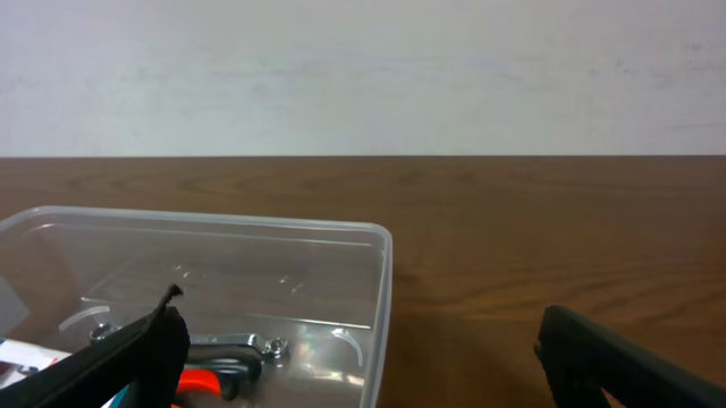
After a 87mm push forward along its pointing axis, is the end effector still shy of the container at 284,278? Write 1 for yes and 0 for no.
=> 1
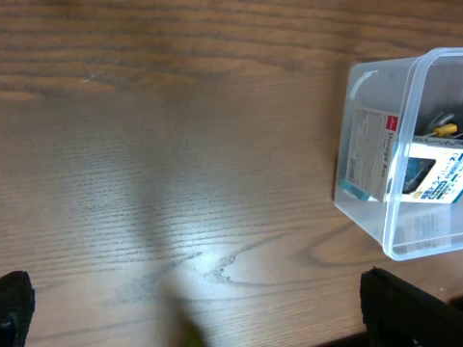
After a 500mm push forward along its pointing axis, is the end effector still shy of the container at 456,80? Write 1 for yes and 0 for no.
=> 0
